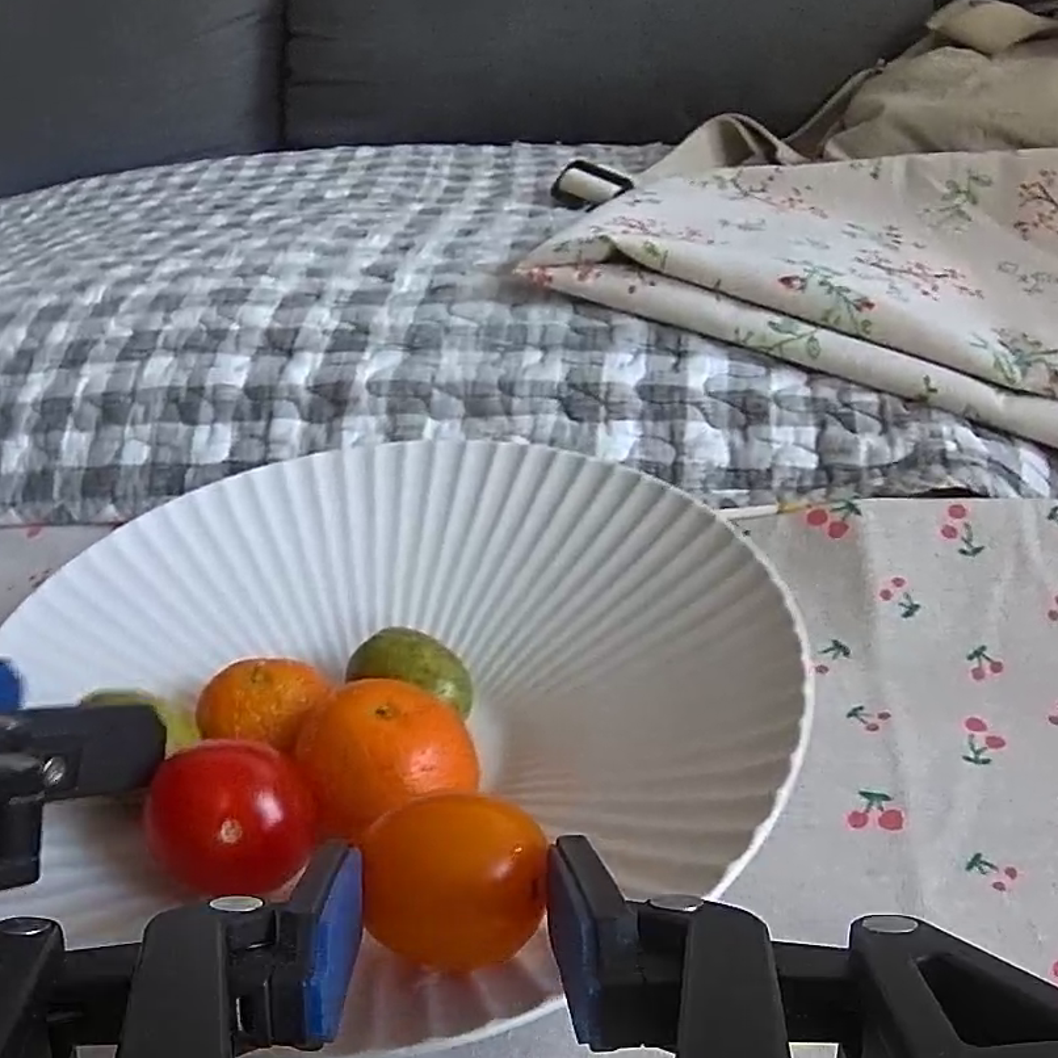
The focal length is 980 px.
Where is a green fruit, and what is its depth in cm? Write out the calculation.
Pixel: (411, 656)
Endpoints: (359, 647), (471, 684)
Apparent size = √((471 - 359)² + (684 - 647)²) = 118 px
Physical size ≈ 3.1 cm
Distance = focal length · physical size / apparent size = 980 · 3.1 / 118 = 25.7 cm
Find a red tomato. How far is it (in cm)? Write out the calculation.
Pixel: (229, 810)
Endpoints: (143, 818), (317, 818)
Apparent size = 317 - 143 = 174 px
Physical size ≈ 3.7 cm
Distance = focal length · physical size / apparent size = 980 · 3.7 / 174 = 20.8 cm
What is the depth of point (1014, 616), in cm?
26.2
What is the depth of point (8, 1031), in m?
0.068
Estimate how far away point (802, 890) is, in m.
0.210
